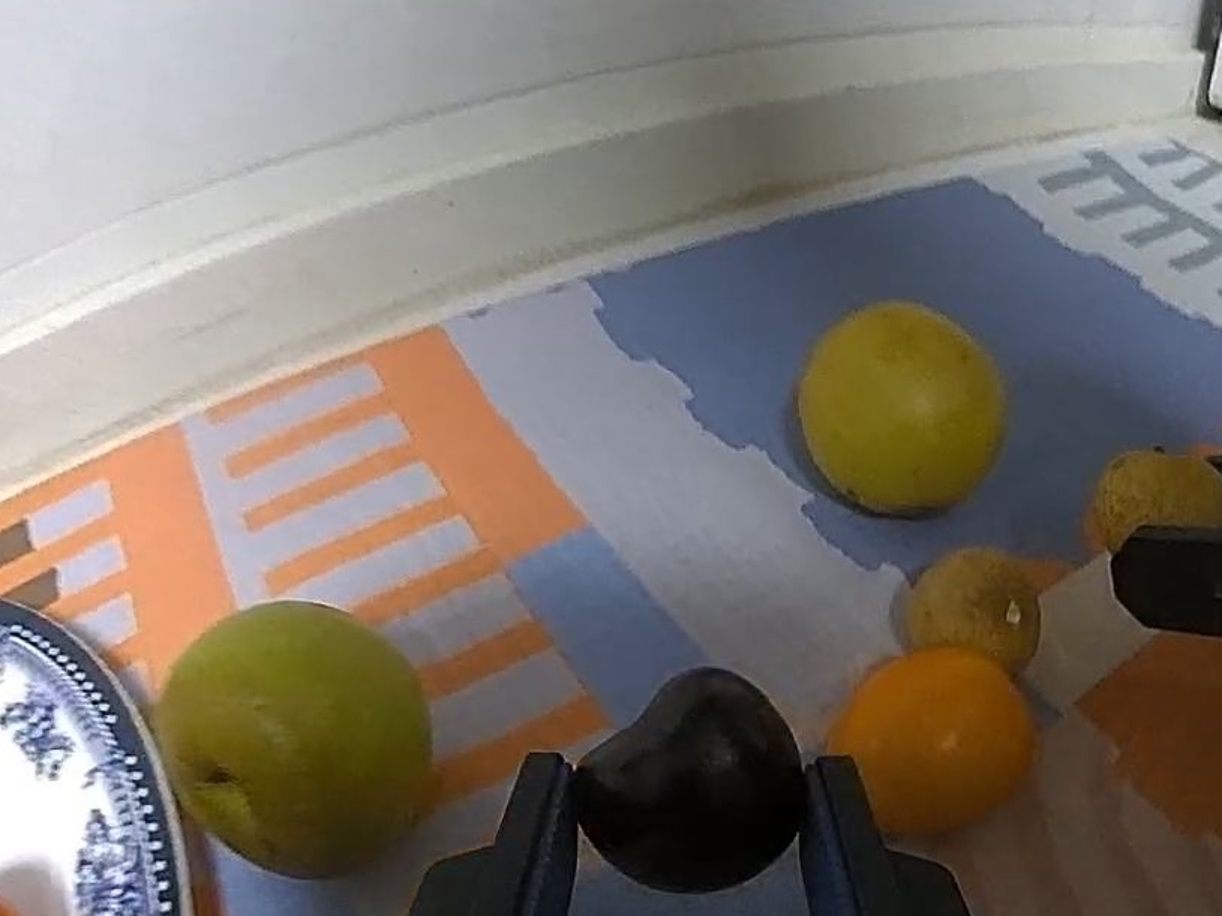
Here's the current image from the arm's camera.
Operator: What is the distance between the camera and the dark plum at (x=688, y=802)? A rough figure will do.
Robot: 11 cm
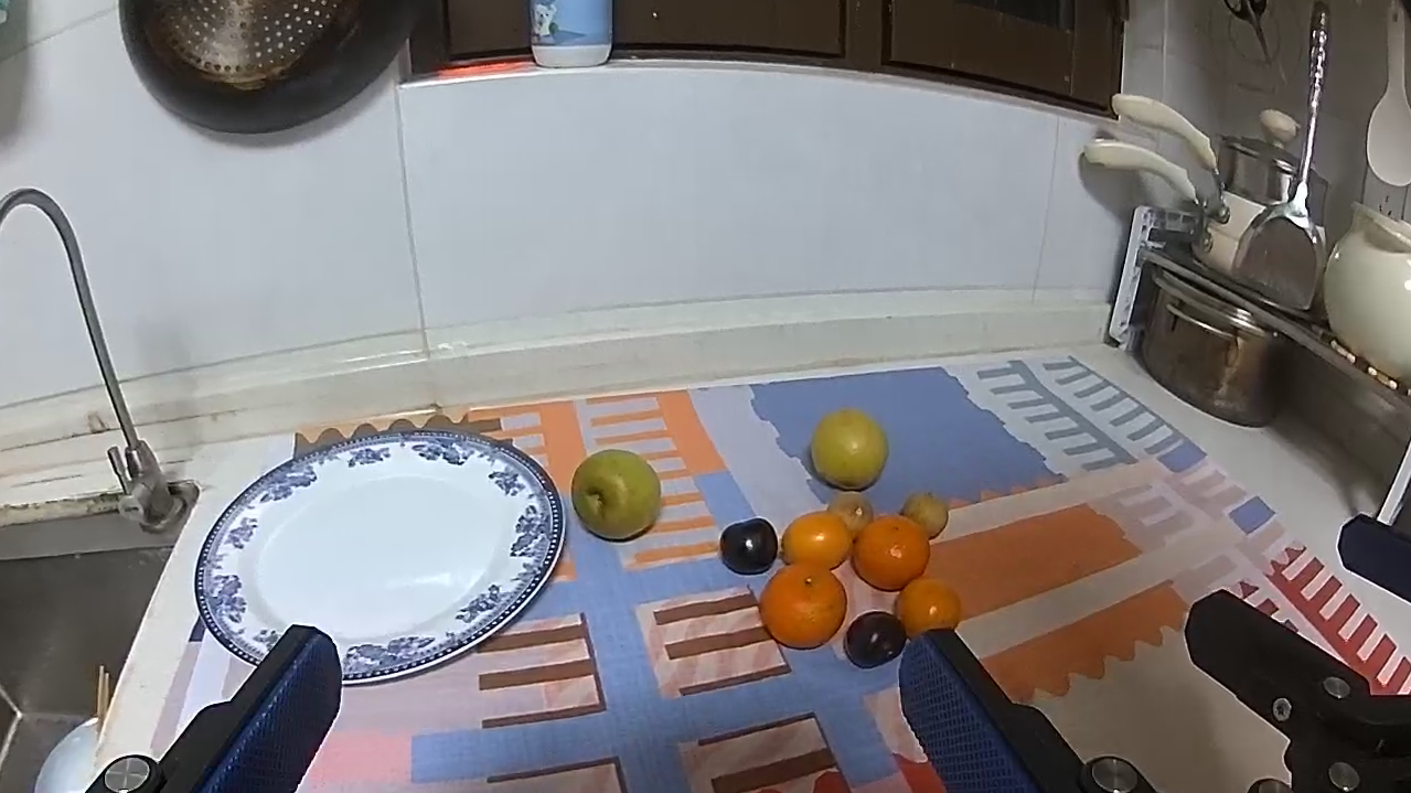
Operator: What is the distance between the camera and the empty blue-rimmed white plate at (x=378, y=638)? A rough figure will do.
Robot: 31 cm
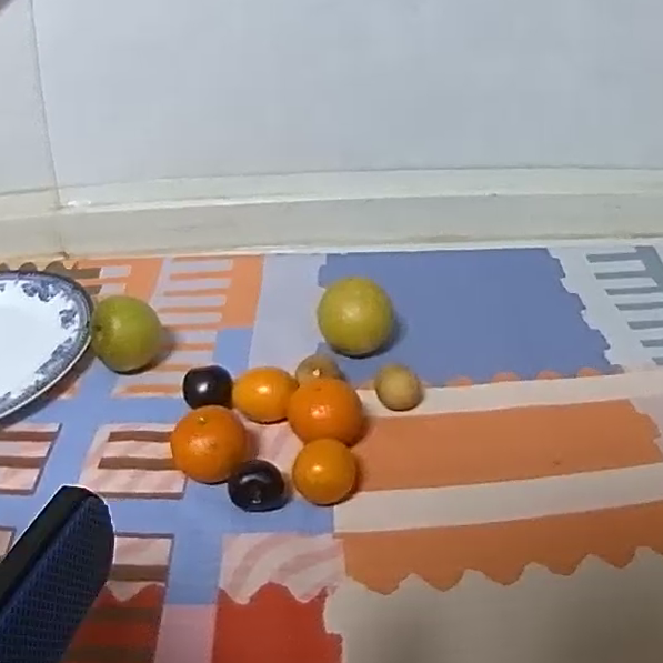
Operator: What is the distance between the camera and the green apple at (x=129, y=332)? A rough figure will do.
Robot: 40 cm
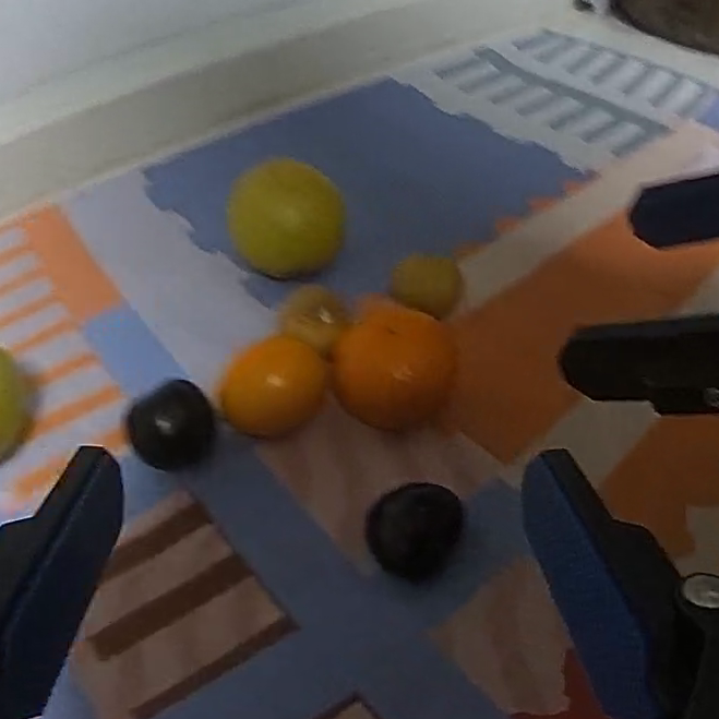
Operator: What is the distance between the camera and the yellow fruit at (x=285, y=216)? A rough figure will do.
Robot: 26 cm
